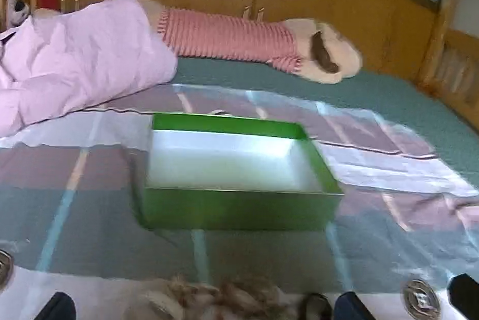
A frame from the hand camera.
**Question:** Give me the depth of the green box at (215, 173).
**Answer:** 0.527 m

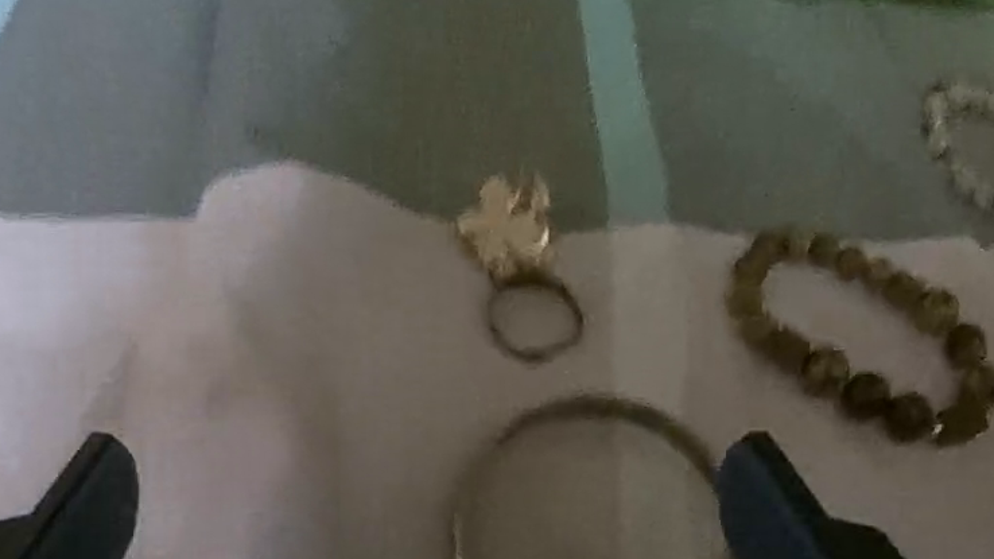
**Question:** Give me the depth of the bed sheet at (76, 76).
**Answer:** 0.222 m

